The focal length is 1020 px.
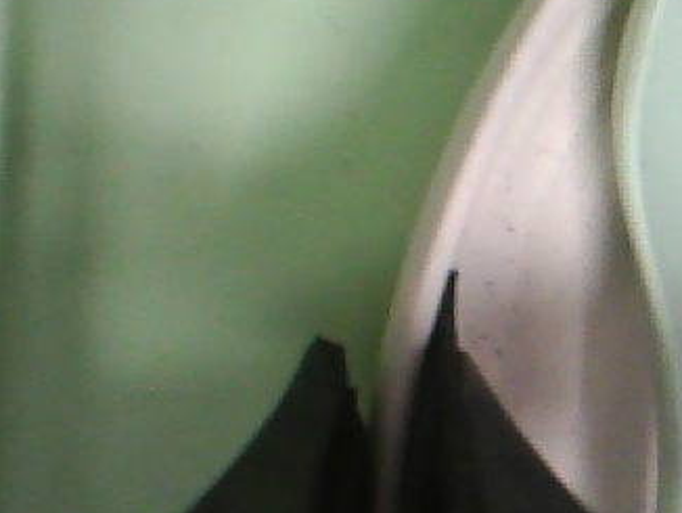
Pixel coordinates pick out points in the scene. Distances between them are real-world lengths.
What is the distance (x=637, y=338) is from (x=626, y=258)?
0.013 metres

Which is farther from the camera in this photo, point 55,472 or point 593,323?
point 593,323

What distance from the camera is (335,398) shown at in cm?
10.9

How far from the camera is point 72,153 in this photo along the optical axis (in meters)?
0.124

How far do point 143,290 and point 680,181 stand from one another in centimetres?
8.4

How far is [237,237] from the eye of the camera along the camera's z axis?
0.135 meters

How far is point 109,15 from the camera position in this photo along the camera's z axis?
0.411 feet

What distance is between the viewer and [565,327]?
0.506 feet

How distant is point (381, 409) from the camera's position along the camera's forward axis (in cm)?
12.3

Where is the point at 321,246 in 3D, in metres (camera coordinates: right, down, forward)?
(-0.003, -0.001, 0.140)

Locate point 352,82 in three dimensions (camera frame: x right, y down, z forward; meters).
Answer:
(0.002, -0.024, 0.140)

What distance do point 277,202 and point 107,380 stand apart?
31 mm

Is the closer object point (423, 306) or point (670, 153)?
point (423, 306)

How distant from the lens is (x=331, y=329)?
14.2 centimetres

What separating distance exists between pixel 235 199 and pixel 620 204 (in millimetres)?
60

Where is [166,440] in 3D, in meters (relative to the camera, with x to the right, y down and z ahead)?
(-0.022, 0.023, 0.134)

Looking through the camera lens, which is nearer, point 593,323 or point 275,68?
point 275,68

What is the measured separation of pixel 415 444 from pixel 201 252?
0.123 feet

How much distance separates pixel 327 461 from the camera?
0.320 ft

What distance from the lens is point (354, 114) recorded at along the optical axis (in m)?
0.141
